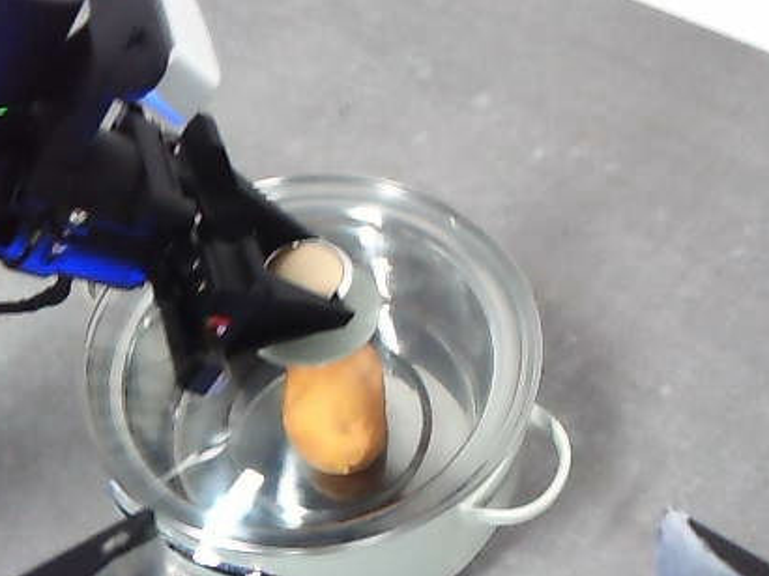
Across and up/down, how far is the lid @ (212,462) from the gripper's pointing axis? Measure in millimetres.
Shift 124 millimetres to the left and 174 millimetres down.
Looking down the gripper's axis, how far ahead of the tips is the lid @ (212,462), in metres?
Still 0.356 metres.
